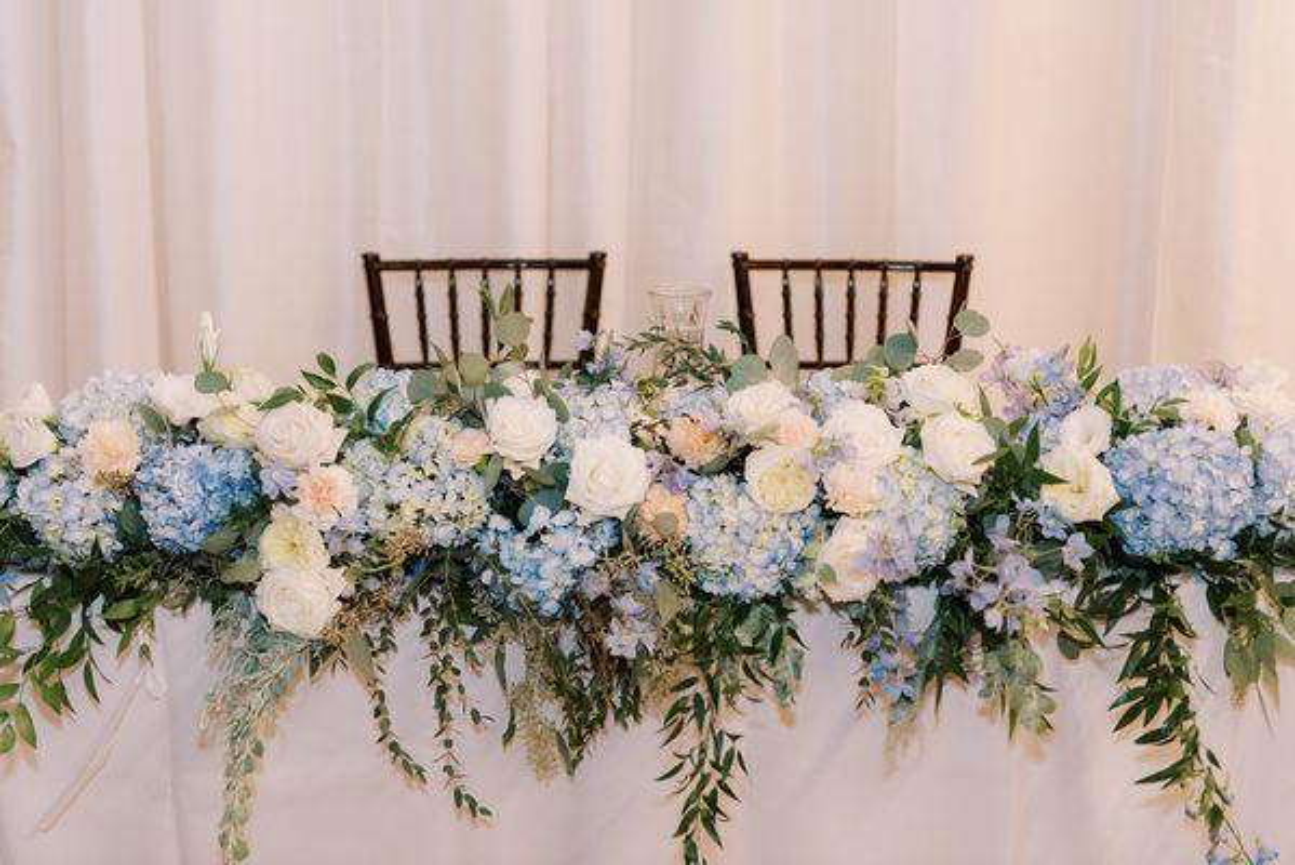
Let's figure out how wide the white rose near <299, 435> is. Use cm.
About 8.8cm.
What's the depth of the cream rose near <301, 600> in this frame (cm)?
About 220.9cm.
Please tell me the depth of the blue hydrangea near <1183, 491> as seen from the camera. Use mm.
About 2269mm.
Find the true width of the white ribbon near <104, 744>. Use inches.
About 0.6in.
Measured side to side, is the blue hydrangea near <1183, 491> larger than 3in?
Yes.
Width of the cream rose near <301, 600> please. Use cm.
About 8.1cm.
